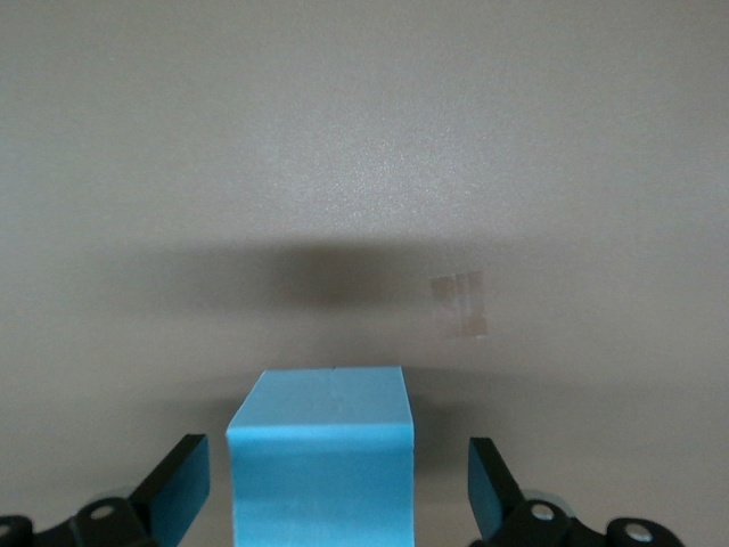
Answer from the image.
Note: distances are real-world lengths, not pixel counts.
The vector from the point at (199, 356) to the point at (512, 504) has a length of 14.0 cm.
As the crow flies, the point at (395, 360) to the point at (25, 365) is 16.4 cm.
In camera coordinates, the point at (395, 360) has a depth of 20.0 cm.
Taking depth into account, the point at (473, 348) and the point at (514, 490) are 8.6 cm apart.
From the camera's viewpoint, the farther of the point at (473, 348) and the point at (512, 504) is the point at (473, 348).
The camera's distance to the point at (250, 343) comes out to 19.4 cm.
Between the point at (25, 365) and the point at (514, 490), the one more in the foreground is the point at (514, 490).
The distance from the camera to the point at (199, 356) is 19.4 cm.
